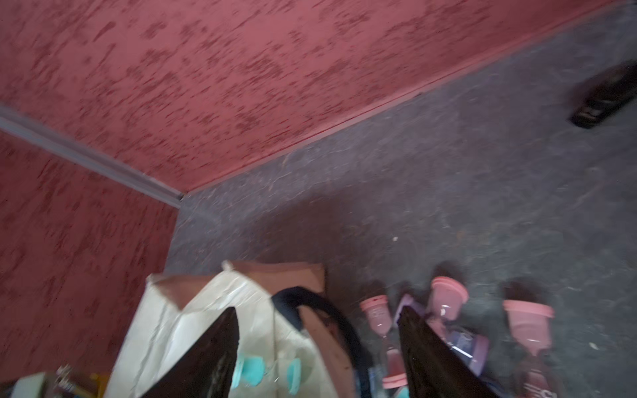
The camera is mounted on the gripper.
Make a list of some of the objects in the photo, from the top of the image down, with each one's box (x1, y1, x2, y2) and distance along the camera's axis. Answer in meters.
pink hourglass: [360, 295, 407, 389]; 0.326 m
pink hourglass: [503, 300, 562, 398]; 0.255 m

